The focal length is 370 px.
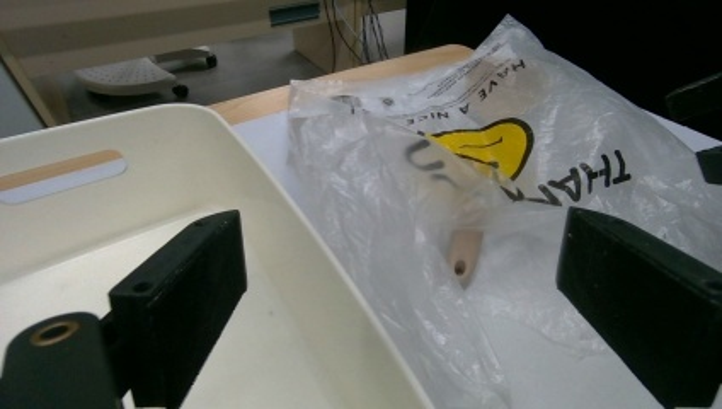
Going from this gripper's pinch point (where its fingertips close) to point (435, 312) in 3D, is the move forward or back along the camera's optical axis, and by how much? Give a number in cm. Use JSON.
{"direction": "forward", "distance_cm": 13.3}

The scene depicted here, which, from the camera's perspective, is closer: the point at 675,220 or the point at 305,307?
the point at 305,307

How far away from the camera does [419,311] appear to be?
0.246 m

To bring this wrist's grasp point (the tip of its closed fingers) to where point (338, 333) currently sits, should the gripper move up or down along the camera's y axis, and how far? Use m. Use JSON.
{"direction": "down", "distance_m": 0.054}

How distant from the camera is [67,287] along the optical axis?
245 millimetres

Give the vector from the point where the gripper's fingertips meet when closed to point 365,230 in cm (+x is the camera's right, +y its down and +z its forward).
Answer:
(-0.6, 1.5, 18.5)

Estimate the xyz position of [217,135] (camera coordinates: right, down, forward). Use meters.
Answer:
(-0.095, -0.045, 0.244)

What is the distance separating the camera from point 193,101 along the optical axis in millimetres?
1589

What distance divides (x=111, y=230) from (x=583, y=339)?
1.090ft

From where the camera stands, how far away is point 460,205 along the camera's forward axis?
0.309 m

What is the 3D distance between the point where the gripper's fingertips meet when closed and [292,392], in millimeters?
142

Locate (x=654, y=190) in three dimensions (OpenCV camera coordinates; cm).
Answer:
(26.6, -1.2, 33.0)

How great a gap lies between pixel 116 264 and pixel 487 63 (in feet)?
1.355

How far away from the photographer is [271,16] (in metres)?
1.349

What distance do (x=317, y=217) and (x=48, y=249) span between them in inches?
7.44

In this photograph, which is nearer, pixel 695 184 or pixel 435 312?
pixel 435 312

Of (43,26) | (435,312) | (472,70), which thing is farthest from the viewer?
(43,26)

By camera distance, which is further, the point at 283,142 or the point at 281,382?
the point at 283,142

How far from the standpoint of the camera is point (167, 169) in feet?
0.867

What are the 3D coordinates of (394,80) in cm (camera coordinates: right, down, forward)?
(4.5, -16.0, 48.0)

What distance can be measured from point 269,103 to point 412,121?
0.197 metres

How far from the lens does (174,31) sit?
1.211 m

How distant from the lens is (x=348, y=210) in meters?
0.313

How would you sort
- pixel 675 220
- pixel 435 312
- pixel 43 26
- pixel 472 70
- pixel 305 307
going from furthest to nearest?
pixel 43 26 > pixel 472 70 > pixel 675 220 > pixel 435 312 > pixel 305 307

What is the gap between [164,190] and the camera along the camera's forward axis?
271 mm

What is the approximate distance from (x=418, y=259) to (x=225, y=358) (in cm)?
14.5

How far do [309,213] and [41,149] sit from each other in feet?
0.585
